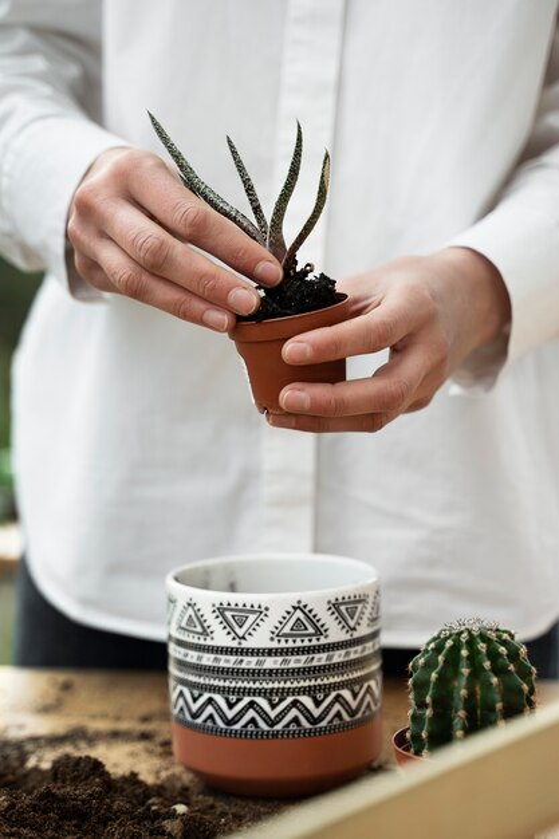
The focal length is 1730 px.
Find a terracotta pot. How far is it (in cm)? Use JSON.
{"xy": [274, 672], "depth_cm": 84.5}
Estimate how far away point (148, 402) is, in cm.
114.0
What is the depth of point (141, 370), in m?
1.137
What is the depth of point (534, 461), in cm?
113.4
